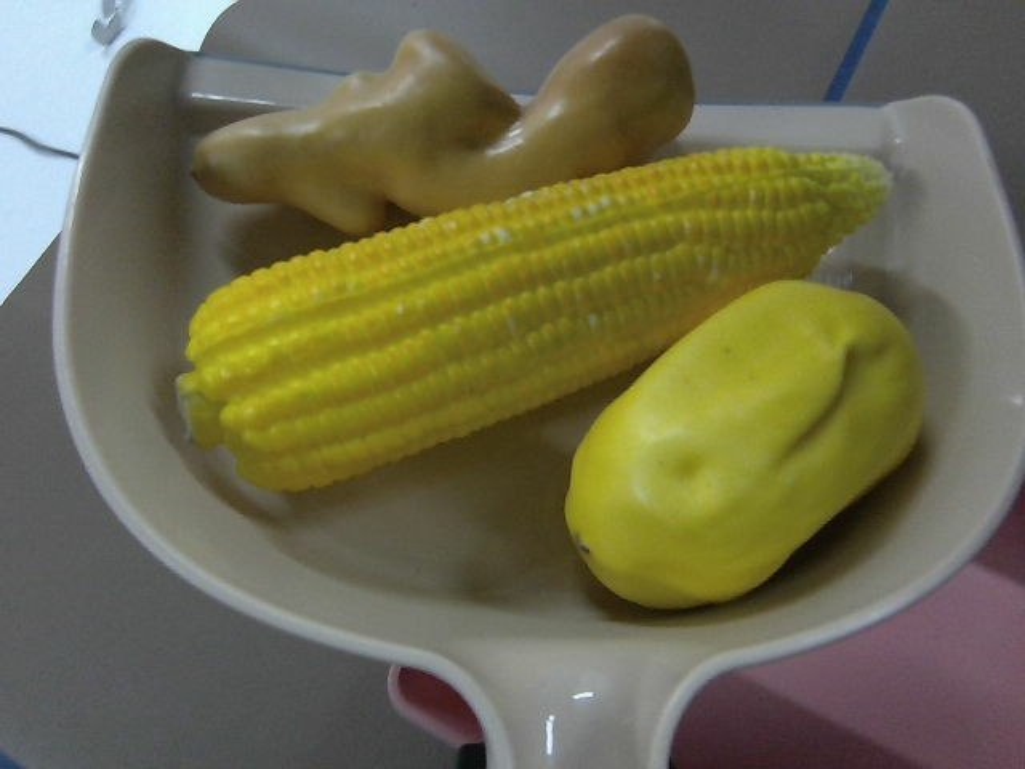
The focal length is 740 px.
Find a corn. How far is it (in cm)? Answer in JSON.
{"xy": [361, 353], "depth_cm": 16.2}
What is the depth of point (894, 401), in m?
0.160
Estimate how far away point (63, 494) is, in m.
0.423
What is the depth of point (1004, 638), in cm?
34.8
